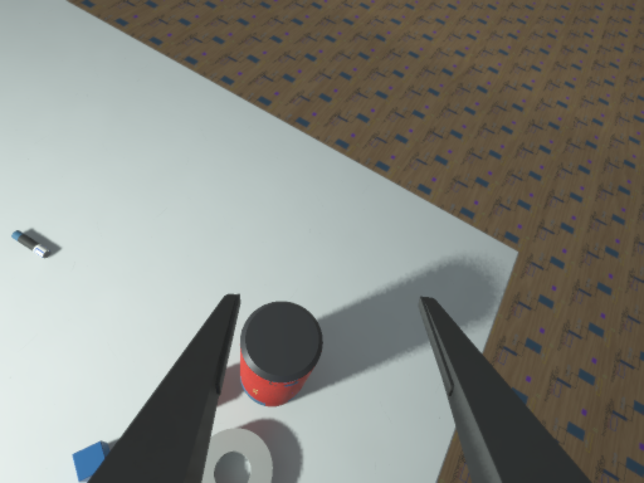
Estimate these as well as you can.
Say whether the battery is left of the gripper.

Yes.

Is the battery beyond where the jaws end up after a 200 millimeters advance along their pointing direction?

Yes.

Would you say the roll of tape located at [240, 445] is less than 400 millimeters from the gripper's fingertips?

Yes.

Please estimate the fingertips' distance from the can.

Around 177 millimeters.

